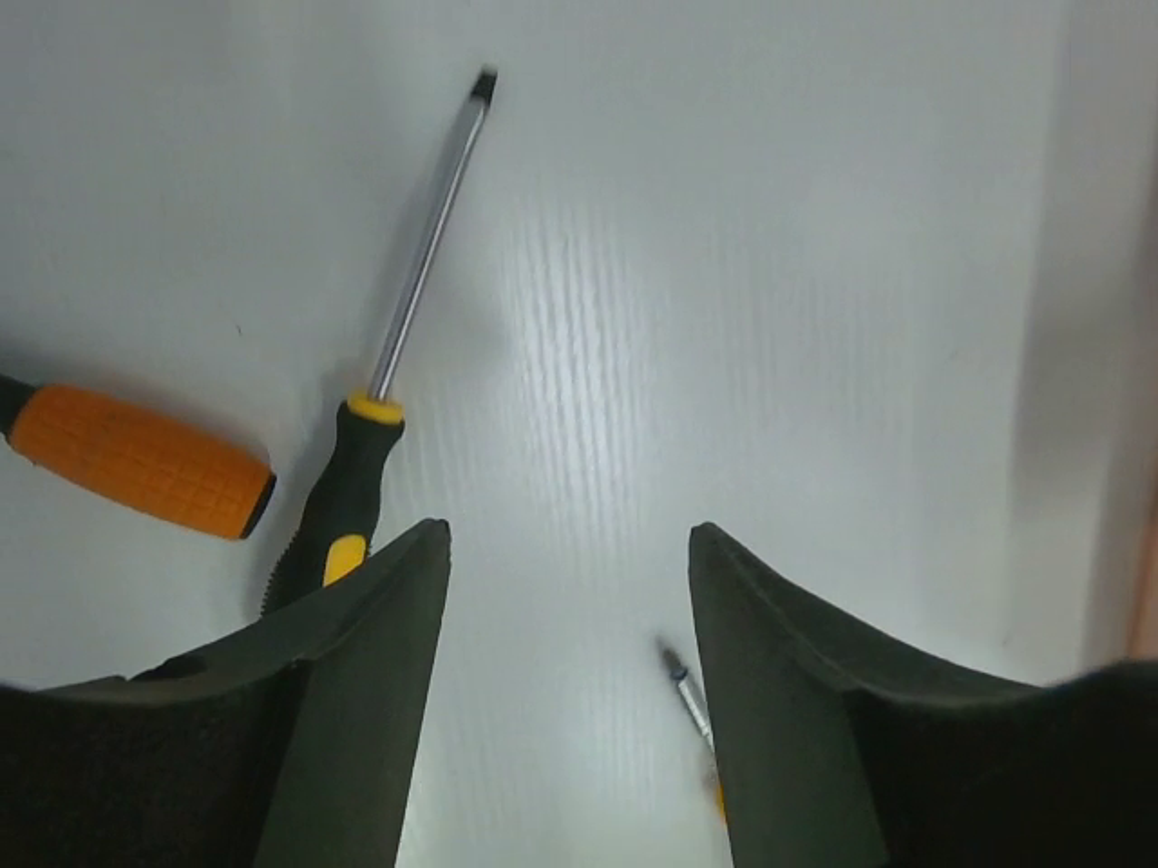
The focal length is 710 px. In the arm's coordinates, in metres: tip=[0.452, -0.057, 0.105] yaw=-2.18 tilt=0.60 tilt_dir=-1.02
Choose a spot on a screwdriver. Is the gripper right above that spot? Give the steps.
Screwdriver: pixel (339, 516)
Going straight down, the gripper lands at: (498, 413)
Gap right in the picture ≈ -0.051 m
Gap up in the picture ≈ -0.022 m
Picture right, in the arm's axes = (cos(yaw), sin(yaw)) = (cos(-2.18), sin(-2.18)) = (-0.572, -0.820)
Picture up, in the arm's axes = (-sin(yaw), cos(yaw)) = (0.820, -0.572)
Move = gap right × picture right + gap up × picture up = -0.051 × (-0.572, -0.820) + (-0.022) × (0.820, -0.572) = (0.011, 0.054) m
Target = tip + move = (0.452, -0.057) + (0.011, 0.054) = (0.463, -0.003) m
Distance to move = √(0.011² + 0.054²) = 0.055 m
Lined up (within 0.02 m)? 0.055 ≥ 0.02, so no
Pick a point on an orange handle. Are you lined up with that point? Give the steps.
Orange handle: pixel (151, 462)
Going straight down, the gripper lands at: (498, 413)
Gap right in the picture ≈ -0.098 m
Gap up in the picture ≈ 0.000 m
Picture right, in the arm's axes = (cos(yaw), sin(yaw)) = (cos(-2.18), sin(-2.18)) = (-0.572, -0.820)
Picture up, in the arm's axes = (-sin(yaw), cos(yaw)) = (0.820, -0.572)
Move = gap right × picture right + gap up × picture up = -0.098 × (-0.572, -0.820) + 0.000 × (0.820, -0.572) = (0.056, 0.080) m
Target = tip + move = (0.452, -0.057) + (0.056, 0.080) = (0.508, 0.023) m
Distance to move = √(0.056² + 0.080²) = 0.098 m
Lined up (within 0.02 m)? 0.098 ≥ 0.02, so no
